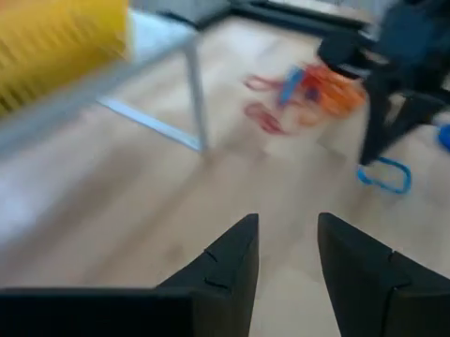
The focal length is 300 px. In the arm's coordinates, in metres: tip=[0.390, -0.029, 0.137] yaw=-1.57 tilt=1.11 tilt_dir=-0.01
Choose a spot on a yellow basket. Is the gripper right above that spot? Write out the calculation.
Yellow basket: at (37, 42)
Where the gripper would land: below the picture
Error right in the picture ≈ -0.135 m
Error up in the picture ≈ 0.102 m
Picture right, in the arm's axes = (cos(yaw), sin(yaw)) = (cos(-1.57), sin(-1.57)) = (0.001, -1.000)
Picture up, in the arm's axes = (-sin(yaw), cos(yaw)) = (1.000, 0.001)
Move = error right * picture right + error up * picture up = -0.135 * (0.001, -1.000) + 0.102 * (1.000, 0.001) = (0.102, 0.135) m
Goal = tip + move = (0.390, -0.029) + (0.102, 0.135) = (0.492, 0.106) m
Distance to move = sqrt(0.102^2 + 0.135^2) = 0.169 m
Lined up (within 0.02 m)? 0.169 >= 0.02, so no
